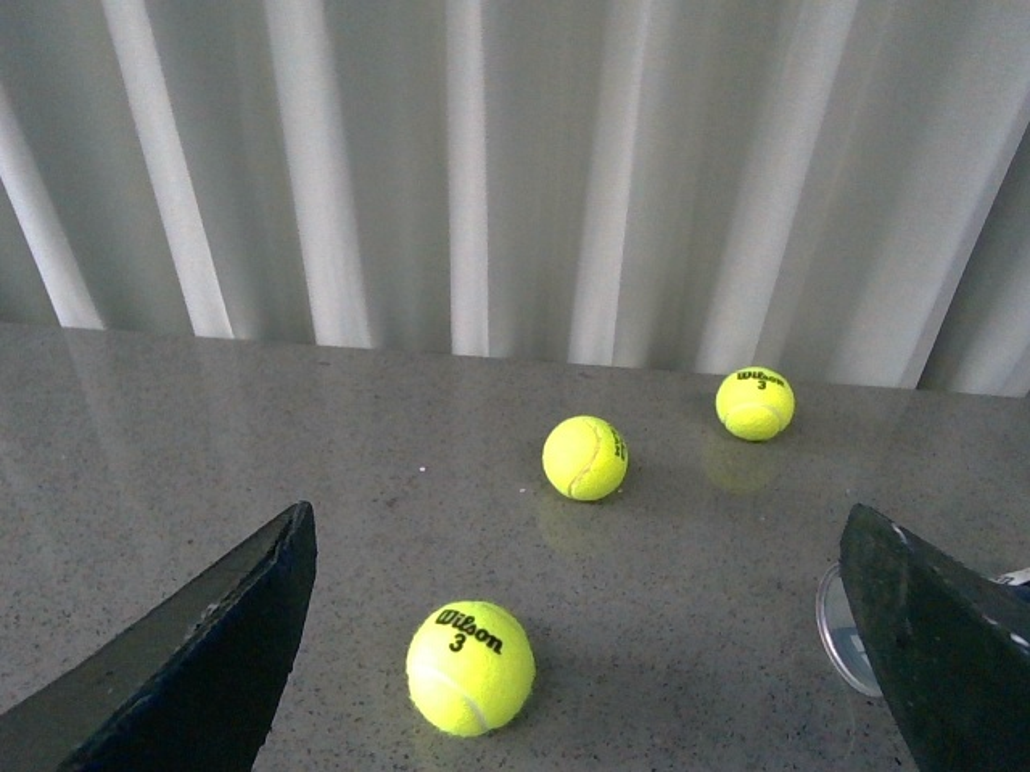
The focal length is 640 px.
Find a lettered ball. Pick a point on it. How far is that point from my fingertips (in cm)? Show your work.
Where the fingertips would meet: pixel (570, 530), depth ≈ 10.2 cm
Lettered ball: pixel (757, 394), depth ≈ 57.1 cm
Forward = object depth − fingertip depth = 57.1 − 10.2 = 46.9 cm
Right of the fingertips ≈ 20.7 cm
Down from the fingertips ≈ -2.2 cm
Distance = √(forward² + right² + down²) = √(46.9² + 20.7² + (-2.2)²) = 51.3 cm
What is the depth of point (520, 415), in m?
0.62
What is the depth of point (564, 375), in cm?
69.2
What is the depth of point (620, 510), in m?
0.51
